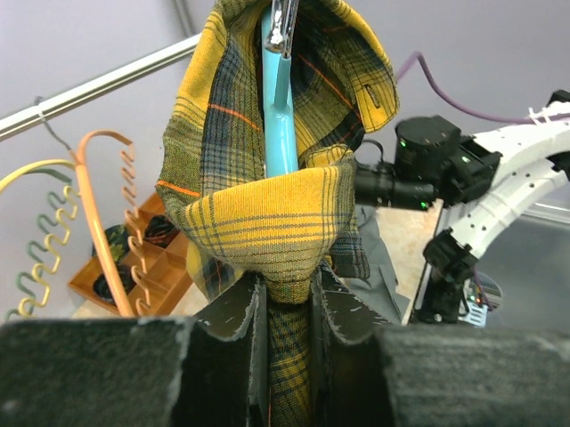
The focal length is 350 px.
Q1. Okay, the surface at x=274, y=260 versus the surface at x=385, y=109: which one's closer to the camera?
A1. the surface at x=274, y=260

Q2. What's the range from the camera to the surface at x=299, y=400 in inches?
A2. roughly 4.5 in

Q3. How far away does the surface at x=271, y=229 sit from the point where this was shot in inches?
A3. roughly 4.3 in

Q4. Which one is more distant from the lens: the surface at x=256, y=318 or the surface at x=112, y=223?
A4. the surface at x=112, y=223

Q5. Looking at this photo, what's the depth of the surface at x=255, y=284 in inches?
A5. roughly 4.0 in

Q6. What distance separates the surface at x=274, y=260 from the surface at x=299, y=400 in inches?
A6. roughly 1.9 in

